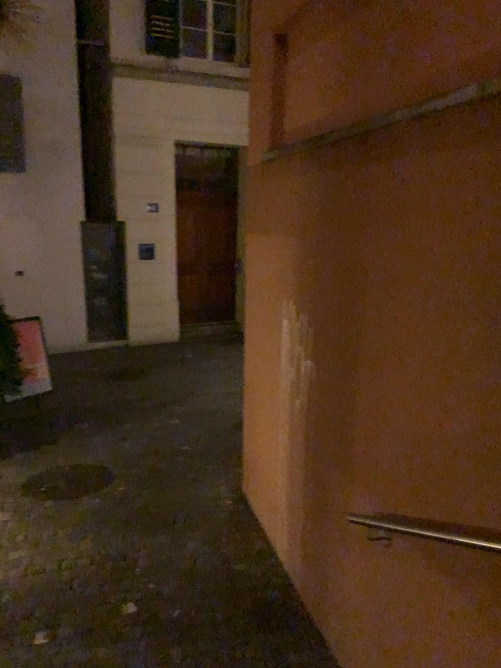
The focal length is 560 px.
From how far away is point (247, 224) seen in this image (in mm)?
3768

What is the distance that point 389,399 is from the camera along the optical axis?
211cm

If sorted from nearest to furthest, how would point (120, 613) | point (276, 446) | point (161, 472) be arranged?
point (120, 613), point (276, 446), point (161, 472)

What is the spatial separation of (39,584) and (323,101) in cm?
311

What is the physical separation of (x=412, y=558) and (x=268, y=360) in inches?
67.6

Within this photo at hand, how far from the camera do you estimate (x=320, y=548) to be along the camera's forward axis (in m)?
2.77

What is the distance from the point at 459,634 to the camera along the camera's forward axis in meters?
1.73

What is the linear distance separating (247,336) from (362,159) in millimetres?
1763

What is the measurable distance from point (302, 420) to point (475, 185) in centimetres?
166

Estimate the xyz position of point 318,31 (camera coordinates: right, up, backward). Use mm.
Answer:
(352, 1509, -2844)

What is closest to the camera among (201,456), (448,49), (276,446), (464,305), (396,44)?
(464,305)

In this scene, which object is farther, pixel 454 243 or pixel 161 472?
pixel 161 472

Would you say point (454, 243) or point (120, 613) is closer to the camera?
point (454, 243)

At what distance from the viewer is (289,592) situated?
3184 millimetres

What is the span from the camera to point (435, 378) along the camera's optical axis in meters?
1.81

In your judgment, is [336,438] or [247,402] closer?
[336,438]

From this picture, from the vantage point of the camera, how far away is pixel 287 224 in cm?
310

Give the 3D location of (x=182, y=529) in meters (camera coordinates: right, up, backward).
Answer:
(-0.46, -1.39, -3.82)

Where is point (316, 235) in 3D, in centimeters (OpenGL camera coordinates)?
(32, 44, -269)

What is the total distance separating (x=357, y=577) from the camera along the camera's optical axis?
2.41 m

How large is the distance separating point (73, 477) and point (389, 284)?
11.5 feet

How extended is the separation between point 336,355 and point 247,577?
1626mm

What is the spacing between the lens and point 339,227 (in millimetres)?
2453
